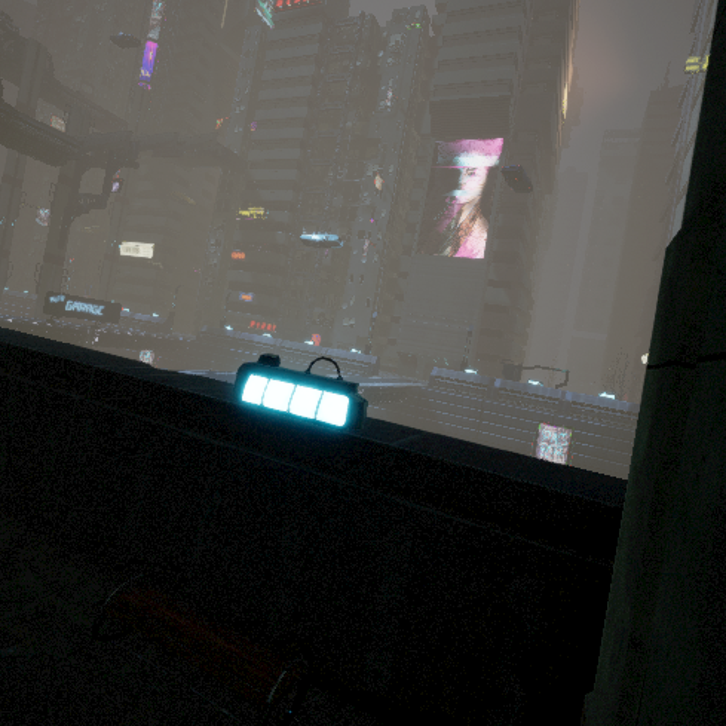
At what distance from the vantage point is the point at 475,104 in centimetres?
5408

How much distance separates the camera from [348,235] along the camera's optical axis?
6441cm

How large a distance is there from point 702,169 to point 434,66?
7169cm

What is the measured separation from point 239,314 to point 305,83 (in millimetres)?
33981

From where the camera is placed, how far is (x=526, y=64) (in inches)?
2279

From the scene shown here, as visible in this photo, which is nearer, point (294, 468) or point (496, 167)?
point (294, 468)

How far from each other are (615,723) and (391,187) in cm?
6504

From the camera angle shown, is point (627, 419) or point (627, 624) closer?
point (627, 624)

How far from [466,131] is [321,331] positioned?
3115cm

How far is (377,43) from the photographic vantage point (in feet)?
219

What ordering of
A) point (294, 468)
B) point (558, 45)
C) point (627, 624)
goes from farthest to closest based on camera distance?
1. point (558, 45)
2. point (294, 468)
3. point (627, 624)

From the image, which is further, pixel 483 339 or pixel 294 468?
pixel 483 339

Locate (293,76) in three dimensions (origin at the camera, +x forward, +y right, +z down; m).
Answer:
(65.19, -10.03, -41.08)

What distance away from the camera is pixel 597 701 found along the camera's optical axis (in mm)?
2506

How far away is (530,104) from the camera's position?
57074 millimetres

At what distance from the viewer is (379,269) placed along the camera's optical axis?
205 ft

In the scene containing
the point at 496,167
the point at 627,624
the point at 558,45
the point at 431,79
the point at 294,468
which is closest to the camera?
the point at 627,624

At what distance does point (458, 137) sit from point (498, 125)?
4.87 meters

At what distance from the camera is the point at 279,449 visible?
14.2 feet

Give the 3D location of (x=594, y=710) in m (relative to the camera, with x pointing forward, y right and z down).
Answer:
(2.55, 1.15, 1.72)

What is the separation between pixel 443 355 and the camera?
57.2 metres

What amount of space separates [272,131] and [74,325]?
4004 centimetres

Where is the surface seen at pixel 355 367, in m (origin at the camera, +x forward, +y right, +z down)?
(49.89, -0.87, 0.35)
